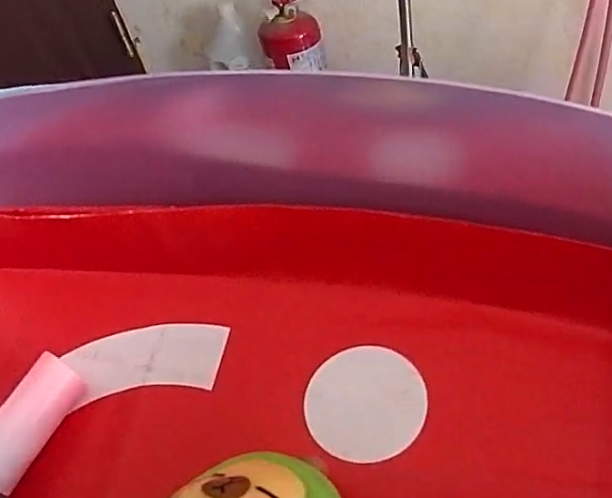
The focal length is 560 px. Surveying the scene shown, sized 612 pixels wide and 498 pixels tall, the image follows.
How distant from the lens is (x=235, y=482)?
0.099 meters

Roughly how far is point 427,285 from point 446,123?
0.047 m

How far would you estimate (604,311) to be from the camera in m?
0.133

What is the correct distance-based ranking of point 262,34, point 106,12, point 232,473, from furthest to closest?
point 106,12, point 262,34, point 232,473

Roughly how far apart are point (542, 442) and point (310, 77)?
3.97 inches

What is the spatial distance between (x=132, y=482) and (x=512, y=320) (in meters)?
0.111

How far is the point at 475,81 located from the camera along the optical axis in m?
1.138

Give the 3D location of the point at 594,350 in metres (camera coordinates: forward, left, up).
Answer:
(0.134, -0.078, -0.023)

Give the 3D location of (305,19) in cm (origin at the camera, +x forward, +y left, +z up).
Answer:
(108.7, -1.0, 47.8)

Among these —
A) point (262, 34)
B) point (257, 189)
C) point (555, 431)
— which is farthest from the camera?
point (262, 34)

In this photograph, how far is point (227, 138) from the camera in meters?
0.138

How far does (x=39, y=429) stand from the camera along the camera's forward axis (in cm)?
13.4

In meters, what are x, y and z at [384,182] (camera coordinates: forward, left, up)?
(0.136, -0.019, 0.017)

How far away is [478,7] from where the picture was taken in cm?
99.8

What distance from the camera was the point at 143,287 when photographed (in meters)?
0.170

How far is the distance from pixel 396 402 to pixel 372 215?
4.7 centimetres

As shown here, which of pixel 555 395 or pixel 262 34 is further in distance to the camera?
pixel 262 34

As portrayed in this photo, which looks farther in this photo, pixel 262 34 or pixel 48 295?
pixel 262 34

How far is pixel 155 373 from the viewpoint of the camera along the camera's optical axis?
0.153m

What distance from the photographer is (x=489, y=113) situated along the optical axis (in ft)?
0.373

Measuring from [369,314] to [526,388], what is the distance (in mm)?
47

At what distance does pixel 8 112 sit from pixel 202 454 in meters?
0.115

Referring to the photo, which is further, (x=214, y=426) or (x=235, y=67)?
(x=235, y=67)
